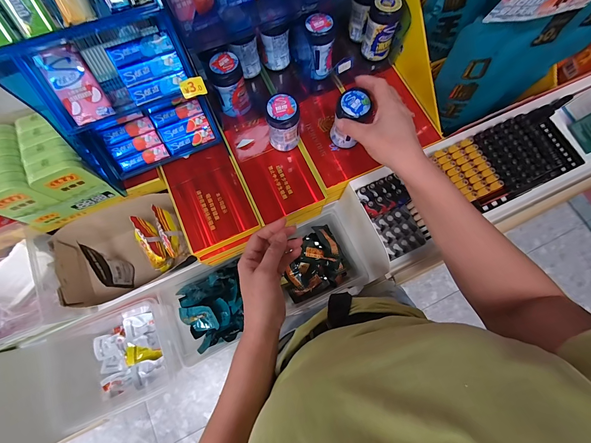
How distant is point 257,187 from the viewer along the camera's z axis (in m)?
0.414

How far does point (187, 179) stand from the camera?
0.416 m

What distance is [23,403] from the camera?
411 millimetres

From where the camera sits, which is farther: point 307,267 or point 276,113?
point 307,267

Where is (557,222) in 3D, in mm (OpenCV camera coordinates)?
(1352, 4, 1375)

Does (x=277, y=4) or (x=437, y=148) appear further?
(x=437, y=148)

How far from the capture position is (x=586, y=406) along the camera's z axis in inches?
5.93

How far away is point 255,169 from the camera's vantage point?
0.425 meters

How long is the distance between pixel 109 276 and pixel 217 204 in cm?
19.5

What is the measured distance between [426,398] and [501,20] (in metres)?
0.432

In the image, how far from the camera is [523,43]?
14.55 inches

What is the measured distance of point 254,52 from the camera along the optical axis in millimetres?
430

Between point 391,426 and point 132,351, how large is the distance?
55.4 cm

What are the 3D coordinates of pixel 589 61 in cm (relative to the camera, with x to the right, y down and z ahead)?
(54.2, -29.6, 49.0)

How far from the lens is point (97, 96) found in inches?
12.14

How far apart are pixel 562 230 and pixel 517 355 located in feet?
5.554

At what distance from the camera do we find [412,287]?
129.1 centimetres

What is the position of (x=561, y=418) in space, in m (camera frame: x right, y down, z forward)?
(0.148, 0.110, 0.149)

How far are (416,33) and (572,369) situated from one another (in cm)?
45.3

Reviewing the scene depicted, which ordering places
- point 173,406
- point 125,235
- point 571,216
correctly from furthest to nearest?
1. point 571,216
2. point 173,406
3. point 125,235

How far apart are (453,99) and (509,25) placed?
10.4 centimetres

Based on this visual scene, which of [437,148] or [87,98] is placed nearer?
[87,98]

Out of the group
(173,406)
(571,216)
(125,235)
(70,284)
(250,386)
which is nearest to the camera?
(250,386)
